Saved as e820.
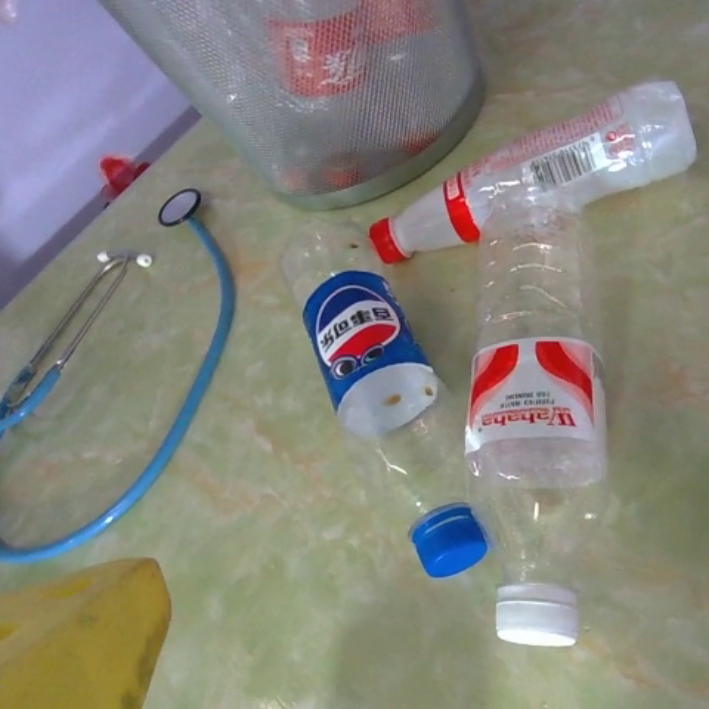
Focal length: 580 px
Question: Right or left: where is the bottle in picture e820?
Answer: right

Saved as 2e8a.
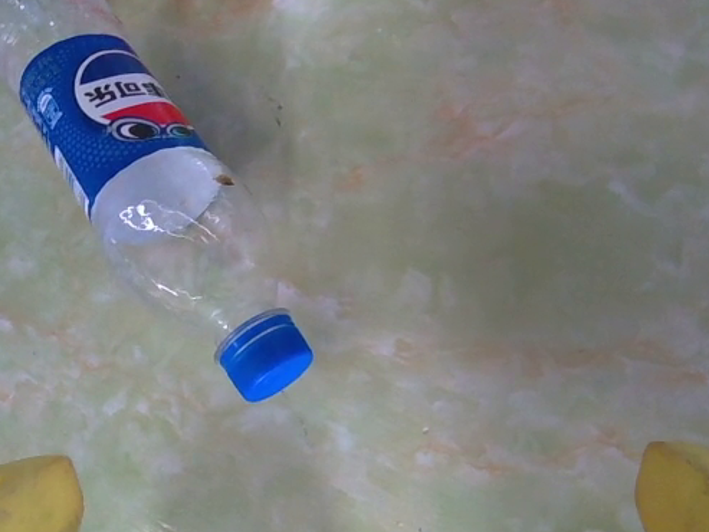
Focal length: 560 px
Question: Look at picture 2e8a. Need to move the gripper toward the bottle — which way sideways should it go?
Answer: left

